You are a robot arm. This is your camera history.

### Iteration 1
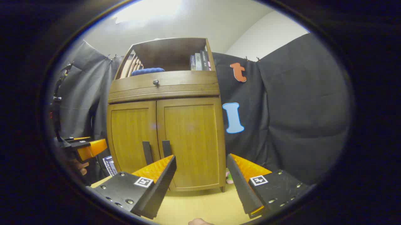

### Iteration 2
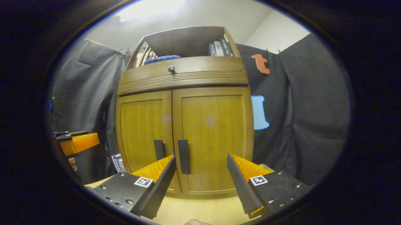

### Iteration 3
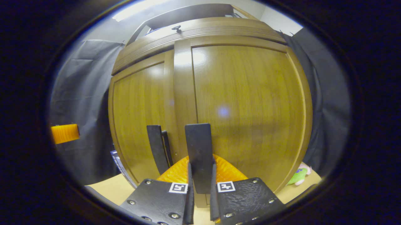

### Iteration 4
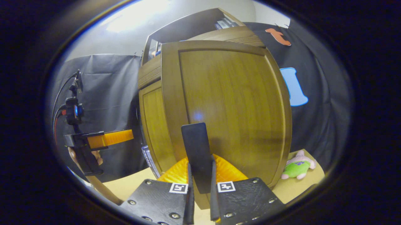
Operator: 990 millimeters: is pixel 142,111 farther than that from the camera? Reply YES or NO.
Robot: NO
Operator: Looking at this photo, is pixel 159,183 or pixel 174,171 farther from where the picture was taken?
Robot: pixel 174,171
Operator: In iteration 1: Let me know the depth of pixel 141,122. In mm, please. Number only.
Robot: 358
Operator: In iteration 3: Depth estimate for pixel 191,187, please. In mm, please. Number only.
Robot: 64
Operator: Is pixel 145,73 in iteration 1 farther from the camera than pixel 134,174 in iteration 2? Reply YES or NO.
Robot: YES
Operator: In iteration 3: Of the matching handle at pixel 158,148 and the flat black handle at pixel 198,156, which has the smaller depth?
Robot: flat black handle
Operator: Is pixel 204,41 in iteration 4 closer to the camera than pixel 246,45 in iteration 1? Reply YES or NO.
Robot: YES
